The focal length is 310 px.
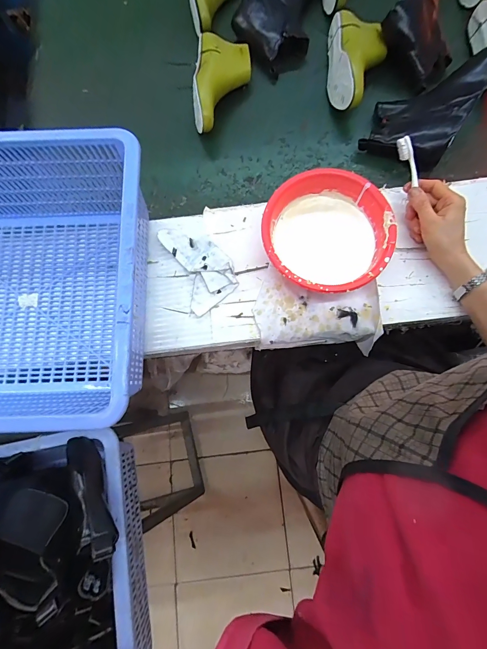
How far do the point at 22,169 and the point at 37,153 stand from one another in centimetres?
4.8

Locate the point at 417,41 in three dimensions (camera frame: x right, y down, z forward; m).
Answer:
(0.327, -0.531, 0.558)

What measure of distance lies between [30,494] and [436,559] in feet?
1.34

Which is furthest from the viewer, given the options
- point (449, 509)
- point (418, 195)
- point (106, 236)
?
point (106, 236)

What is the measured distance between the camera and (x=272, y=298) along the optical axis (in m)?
0.49

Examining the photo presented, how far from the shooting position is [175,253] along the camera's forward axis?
1.716 ft

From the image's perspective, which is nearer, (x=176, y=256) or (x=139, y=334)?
(x=139, y=334)

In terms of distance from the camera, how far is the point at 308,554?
109.3 cm

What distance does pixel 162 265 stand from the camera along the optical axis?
1.723ft

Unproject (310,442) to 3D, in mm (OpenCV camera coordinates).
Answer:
(105, 185, 475)

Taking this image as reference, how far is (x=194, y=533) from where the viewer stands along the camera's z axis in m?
1.11

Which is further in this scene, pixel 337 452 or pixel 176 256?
pixel 176 256

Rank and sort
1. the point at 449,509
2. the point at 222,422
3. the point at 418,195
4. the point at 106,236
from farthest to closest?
the point at 222,422
the point at 106,236
the point at 418,195
the point at 449,509

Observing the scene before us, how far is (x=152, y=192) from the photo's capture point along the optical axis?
0.61 metres

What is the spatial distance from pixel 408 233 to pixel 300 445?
0.40 m

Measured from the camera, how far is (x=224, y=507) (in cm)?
114.7

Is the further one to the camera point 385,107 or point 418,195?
point 385,107

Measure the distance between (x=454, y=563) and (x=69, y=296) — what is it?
1.869ft

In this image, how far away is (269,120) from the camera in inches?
24.14

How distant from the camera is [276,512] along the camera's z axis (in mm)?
1120

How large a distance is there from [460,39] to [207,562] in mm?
1601

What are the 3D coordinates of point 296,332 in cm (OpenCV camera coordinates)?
(8.6, 1.2, 48.8)

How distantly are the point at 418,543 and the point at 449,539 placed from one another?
0.01 metres
